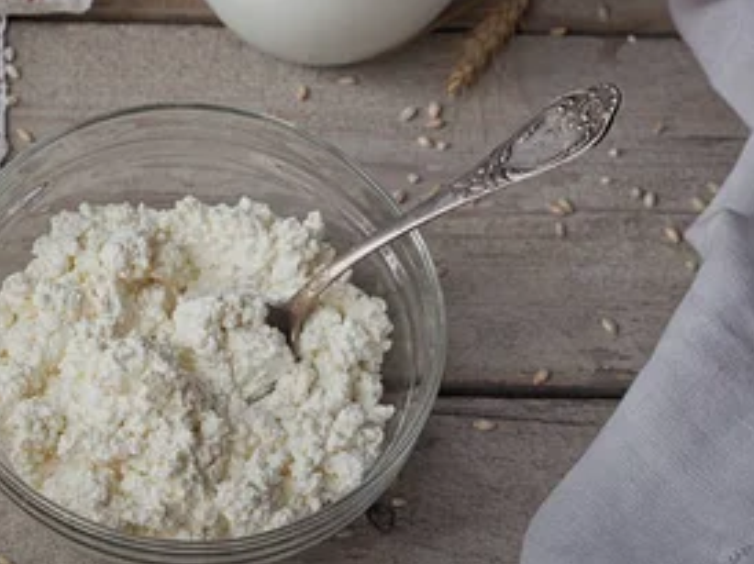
Looking through the camera, the glass bowl seen at (210, 177) is about 97.1cm away.
The estimated depth of the metal spoon seen at (471, 185) from the camera is 89.2cm.
distance from the metal spoon seen at (471, 185) to the glass bowl seen at (210, 177) is roughly 11.2cm
